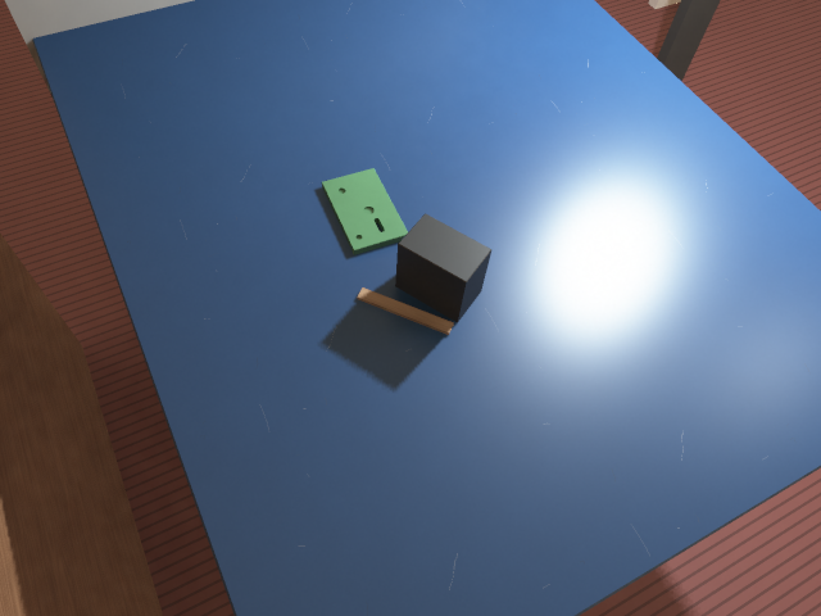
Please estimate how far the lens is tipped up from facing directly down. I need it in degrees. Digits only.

33

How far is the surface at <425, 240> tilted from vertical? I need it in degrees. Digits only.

90

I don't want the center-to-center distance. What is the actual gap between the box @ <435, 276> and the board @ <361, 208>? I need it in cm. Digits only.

3.0

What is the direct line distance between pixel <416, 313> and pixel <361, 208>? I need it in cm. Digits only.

15.8

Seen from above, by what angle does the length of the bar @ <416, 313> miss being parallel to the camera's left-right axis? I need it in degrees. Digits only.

23

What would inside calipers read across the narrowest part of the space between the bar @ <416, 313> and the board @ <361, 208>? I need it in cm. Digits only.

4.9

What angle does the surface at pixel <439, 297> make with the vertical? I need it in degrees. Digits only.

0

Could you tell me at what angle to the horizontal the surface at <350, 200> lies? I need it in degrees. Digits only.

0

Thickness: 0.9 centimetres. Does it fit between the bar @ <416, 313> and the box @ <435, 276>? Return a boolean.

False

